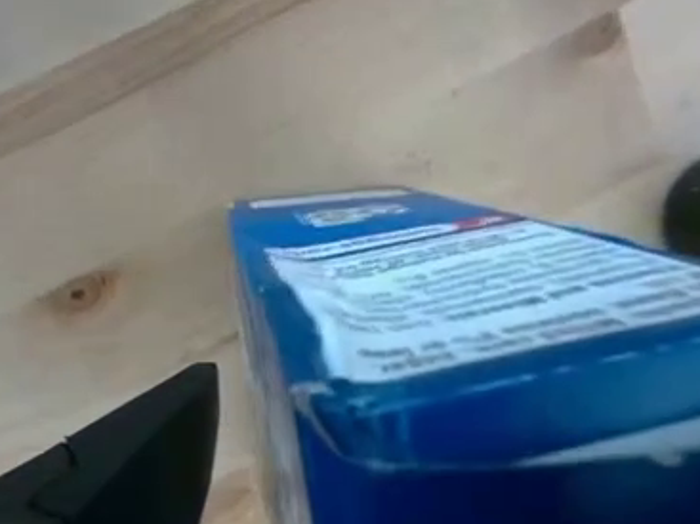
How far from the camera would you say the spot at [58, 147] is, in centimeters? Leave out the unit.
13.7

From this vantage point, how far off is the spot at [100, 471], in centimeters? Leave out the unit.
6.5

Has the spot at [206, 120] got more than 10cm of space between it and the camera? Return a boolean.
true

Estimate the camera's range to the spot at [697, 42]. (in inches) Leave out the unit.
6.7

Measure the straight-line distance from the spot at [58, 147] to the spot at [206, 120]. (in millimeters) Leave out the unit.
34

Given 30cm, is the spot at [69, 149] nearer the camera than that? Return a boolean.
true

